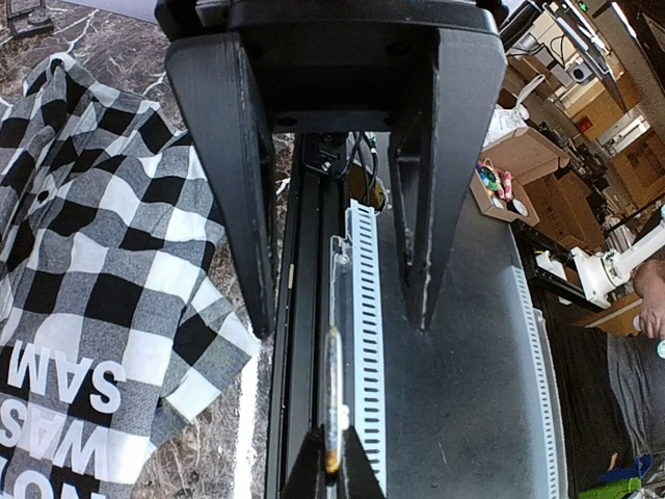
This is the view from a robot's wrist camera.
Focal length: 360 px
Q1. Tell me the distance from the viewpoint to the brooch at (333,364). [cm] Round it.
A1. ~8 cm

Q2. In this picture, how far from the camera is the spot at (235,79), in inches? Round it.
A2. ~3 in

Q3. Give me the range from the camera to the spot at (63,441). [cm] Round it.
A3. ~17 cm

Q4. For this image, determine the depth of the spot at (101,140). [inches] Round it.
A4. ~13 in

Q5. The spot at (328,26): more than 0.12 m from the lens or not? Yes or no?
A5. no

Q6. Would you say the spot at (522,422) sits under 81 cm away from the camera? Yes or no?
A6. yes

